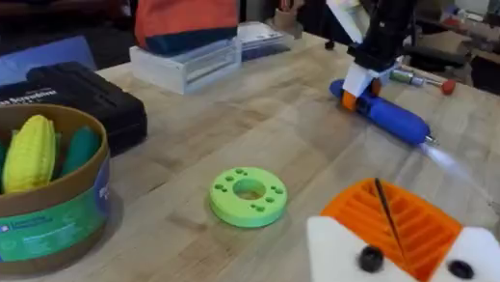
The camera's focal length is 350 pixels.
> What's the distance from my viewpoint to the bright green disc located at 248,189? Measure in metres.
Approx. 0.423 metres.
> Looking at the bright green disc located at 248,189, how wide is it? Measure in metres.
Approx. 0.085 metres.
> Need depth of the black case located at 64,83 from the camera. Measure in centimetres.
Approx. 45.1 centimetres.
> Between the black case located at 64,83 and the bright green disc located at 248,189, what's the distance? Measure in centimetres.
Approx. 27.8 centimetres.
